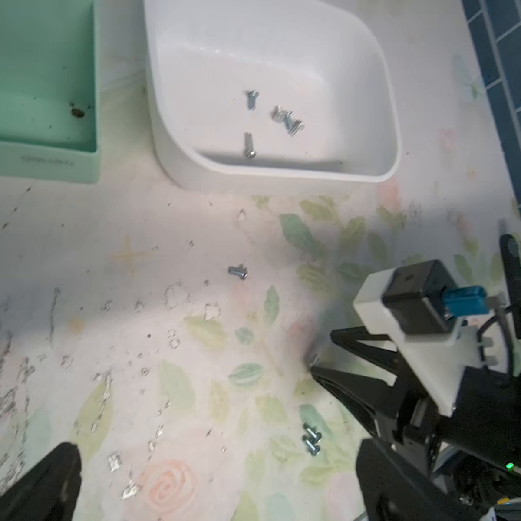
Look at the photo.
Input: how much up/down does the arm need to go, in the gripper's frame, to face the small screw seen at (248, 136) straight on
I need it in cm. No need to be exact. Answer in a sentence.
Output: It's 7 centimeters up.
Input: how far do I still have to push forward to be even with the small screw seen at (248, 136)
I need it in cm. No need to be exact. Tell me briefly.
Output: Looks like 26 centimeters.
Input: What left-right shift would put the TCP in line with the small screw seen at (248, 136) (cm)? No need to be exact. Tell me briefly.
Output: Approximately 3 centimeters right.
